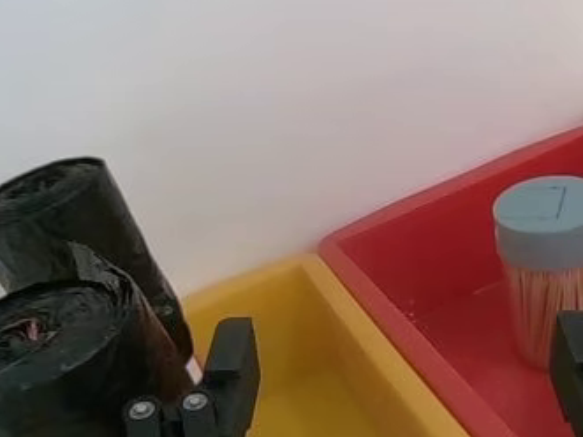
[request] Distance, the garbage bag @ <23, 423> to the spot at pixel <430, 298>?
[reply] Around 281 millimetres
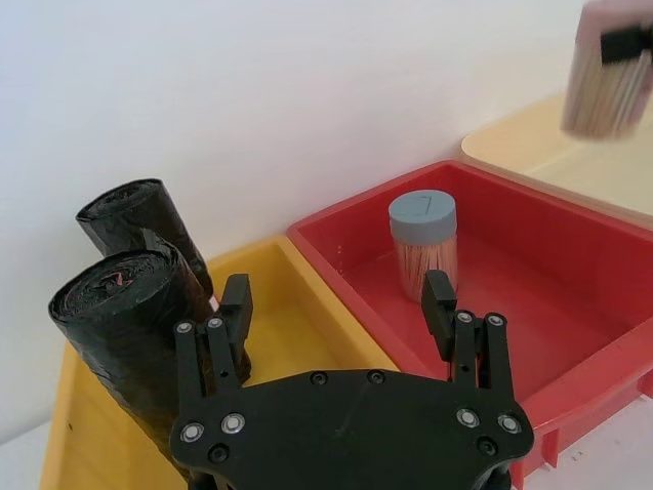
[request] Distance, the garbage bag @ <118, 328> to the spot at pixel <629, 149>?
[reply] Around 617 millimetres
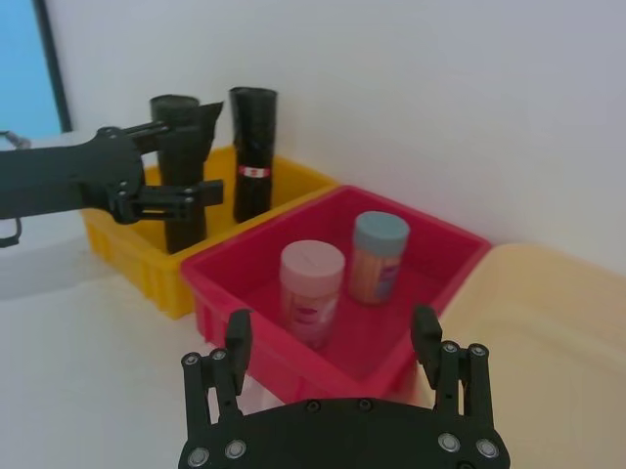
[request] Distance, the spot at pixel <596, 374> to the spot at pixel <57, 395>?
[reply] Around 437 millimetres
